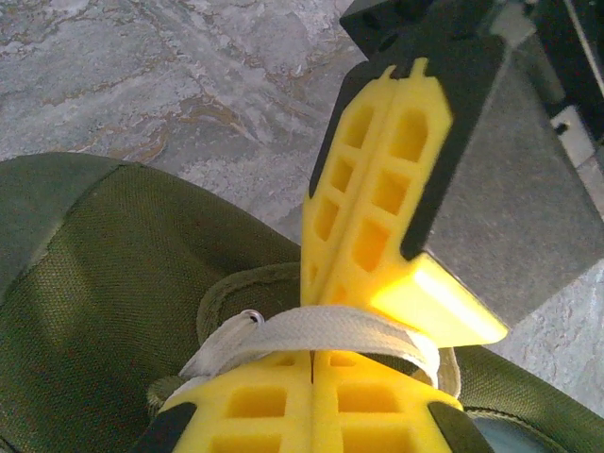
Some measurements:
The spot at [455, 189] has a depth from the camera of 61mm.
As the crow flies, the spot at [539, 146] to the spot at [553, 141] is 3mm.
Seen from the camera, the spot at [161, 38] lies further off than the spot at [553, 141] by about 156mm.
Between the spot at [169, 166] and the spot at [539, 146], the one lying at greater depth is the spot at [169, 166].
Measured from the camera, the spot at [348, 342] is 69mm away.
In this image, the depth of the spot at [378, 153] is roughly 78mm.
